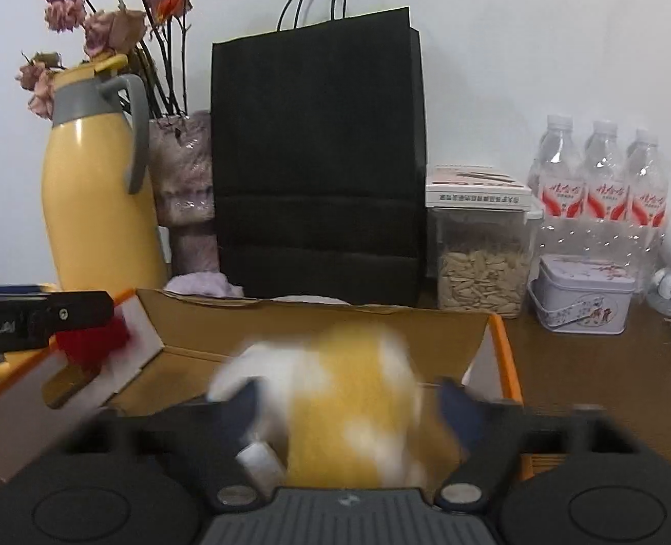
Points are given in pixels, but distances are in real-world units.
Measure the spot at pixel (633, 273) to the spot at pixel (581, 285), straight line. approx. 14.6 centimetres
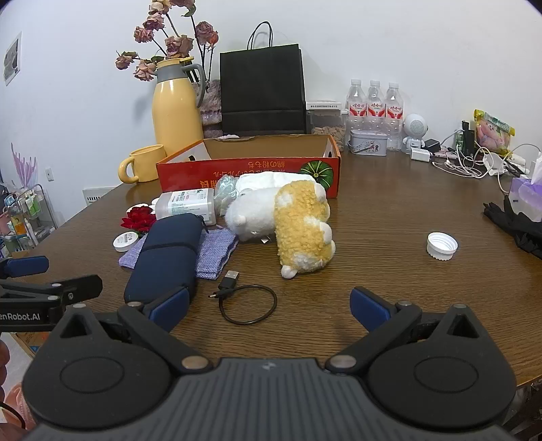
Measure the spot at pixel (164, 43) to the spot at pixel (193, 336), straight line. approx. 99.6 centimetres
